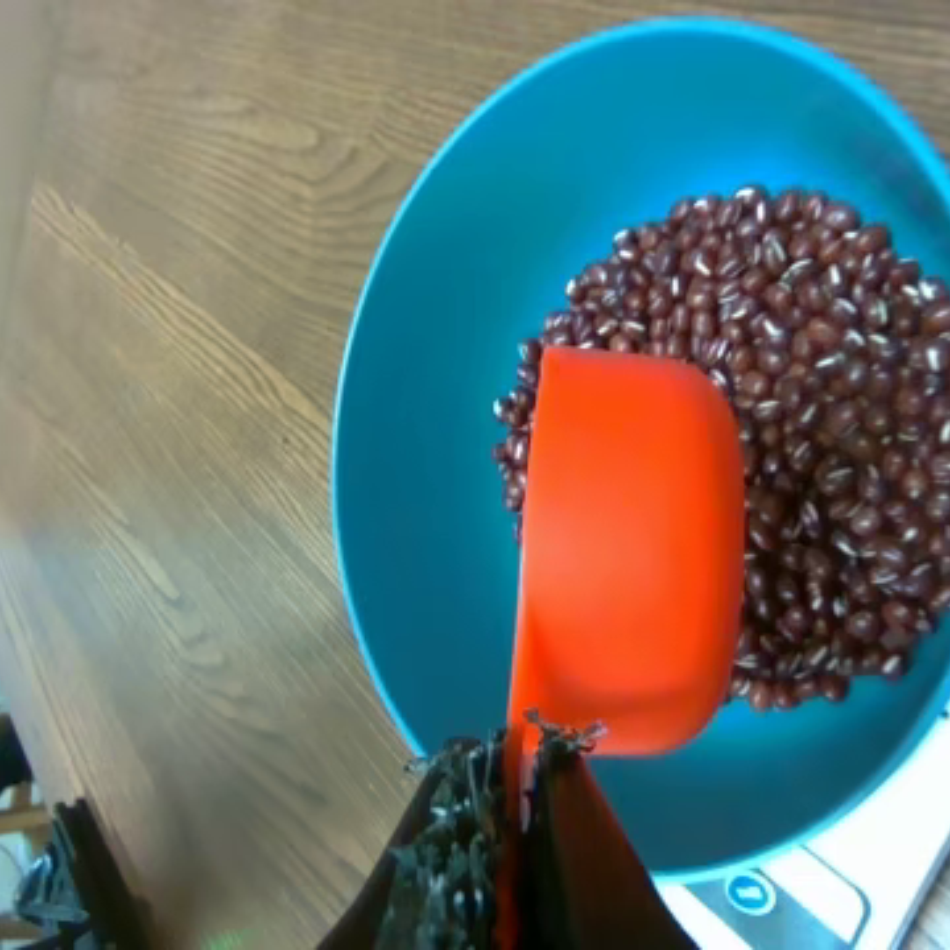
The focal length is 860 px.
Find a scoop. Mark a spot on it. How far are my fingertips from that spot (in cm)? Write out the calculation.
Where the fingertips would meet: at (528, 785), depth ≈ 9.5 cm
Scoop: at (634, 460), depth ≈ 11.7 cm
Ahead = object depth − fingertip depth = 11.7 − 9.5 = 2.2 cm
Right of the fingertips ≈ 1.4 cm
Down from the fingertips ≈ -3.6 cm
Straight-line distance = √(ahead² + right² + down²) = √(2.2² + 1.4² + (-3.6)²) = 4.4 cm
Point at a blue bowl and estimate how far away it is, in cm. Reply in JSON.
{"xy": [682, 106], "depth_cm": 18.4}
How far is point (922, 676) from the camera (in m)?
0.165
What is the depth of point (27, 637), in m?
0.713
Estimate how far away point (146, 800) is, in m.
0.538
